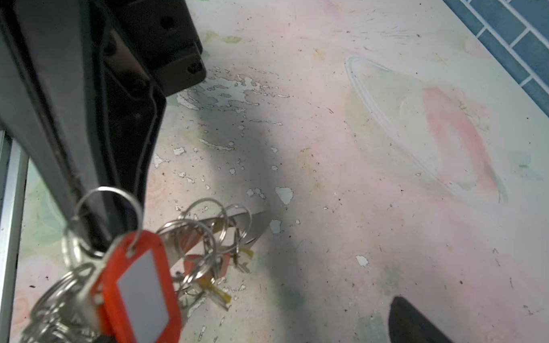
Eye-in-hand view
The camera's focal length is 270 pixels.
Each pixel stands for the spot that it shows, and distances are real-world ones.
As the crow flies, the point at (216, 131) to the point at (422, 41) is forty centimetres.
As the crow flies, the point at (283, 58) to the point at (84, 228) is thirty-seven centimetres.
As the crow flies, the point at (335, 117) to the point at (76, 226) is thirty-three centimetres.
Comparing how far the point at (76, 226) and the point at (467, 259) are from the camera, the farther is the point at (467, 259).
The photo places the point at (216, 131) at a depth of thirty-two centimetres.
Relative to the camera, the point at (283, 58) sits at a depth of forty centimetres.
Comparing how far the point at (422, 41) and the point at (84, 228) are from the camera, the nearer is the point at (84, 228).
Seen from the camera, the point at (335, 117) lies at a depth of thirty-six centimetres.
